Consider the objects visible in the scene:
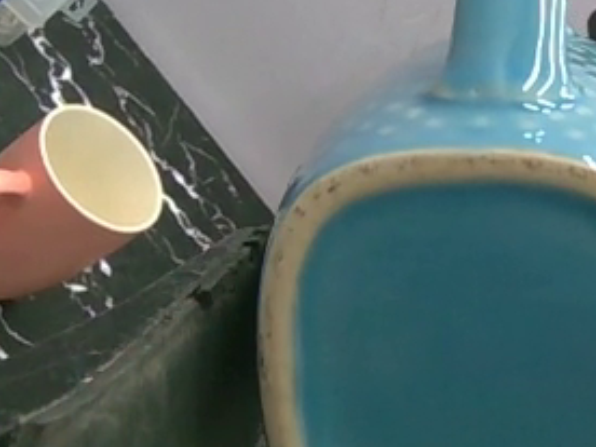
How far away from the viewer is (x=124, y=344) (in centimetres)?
10.4

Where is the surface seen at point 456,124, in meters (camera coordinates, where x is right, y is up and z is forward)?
(0.018, 0.011, 0.104)

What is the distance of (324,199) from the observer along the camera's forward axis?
10.4cm

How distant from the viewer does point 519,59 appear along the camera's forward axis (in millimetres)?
110

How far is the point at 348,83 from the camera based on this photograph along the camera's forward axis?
0.837 meters

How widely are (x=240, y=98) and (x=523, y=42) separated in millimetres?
772

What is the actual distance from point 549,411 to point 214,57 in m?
0.786

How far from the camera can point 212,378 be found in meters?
0.122

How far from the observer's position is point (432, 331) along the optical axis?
105 millimetres

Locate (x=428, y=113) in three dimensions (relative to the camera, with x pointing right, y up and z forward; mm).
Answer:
(15, 13, 108)

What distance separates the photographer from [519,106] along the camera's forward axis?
107 millimetres

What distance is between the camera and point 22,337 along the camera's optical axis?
1.963ft

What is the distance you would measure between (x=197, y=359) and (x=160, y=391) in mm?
11

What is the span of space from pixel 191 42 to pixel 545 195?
79.2cm

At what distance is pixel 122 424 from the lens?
0.096 metres

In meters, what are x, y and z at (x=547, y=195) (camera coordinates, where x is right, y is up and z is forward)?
(0.027, 0.003, 0.099)

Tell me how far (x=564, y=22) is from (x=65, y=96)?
2.172 ft

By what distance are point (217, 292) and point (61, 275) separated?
1.528 ft
